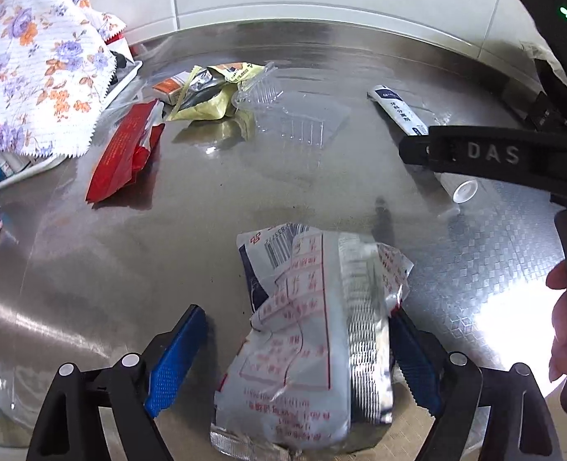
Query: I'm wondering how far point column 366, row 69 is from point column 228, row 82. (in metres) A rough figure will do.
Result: 0.23
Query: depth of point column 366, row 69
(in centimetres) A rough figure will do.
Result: 30
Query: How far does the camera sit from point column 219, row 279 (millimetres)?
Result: 132
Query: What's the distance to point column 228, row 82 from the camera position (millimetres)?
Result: 187
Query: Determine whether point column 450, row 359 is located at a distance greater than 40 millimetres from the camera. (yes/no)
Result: yes
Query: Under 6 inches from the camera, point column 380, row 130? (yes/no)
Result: no
